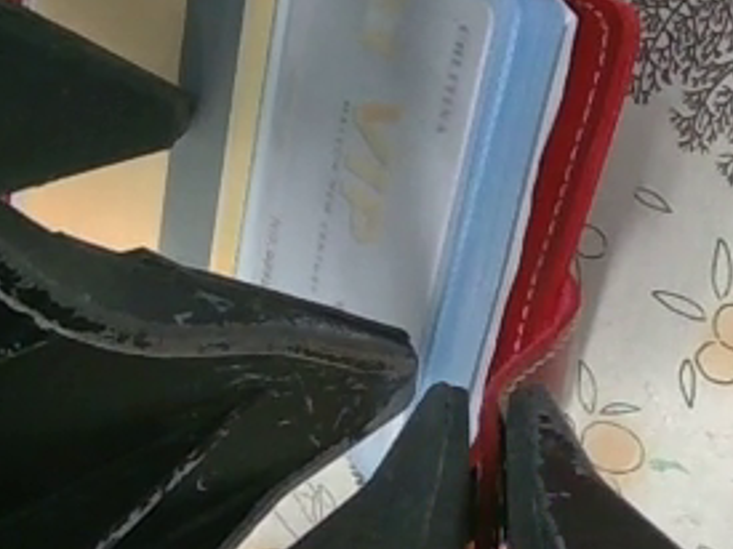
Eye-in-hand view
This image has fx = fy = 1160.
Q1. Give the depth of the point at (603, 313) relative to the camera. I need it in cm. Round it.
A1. The point at (603, 313) sits about 21 centimeters away.

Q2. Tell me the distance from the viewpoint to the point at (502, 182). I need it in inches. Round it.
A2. I'd estimate 7 inches.

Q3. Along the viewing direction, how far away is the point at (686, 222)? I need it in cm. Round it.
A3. I'd estimate 20 centimeters.

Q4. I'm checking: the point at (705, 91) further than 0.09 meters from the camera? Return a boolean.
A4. true

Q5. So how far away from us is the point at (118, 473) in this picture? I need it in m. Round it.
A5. Around 0.15 meters.

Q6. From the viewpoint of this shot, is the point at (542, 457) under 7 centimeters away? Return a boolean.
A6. false

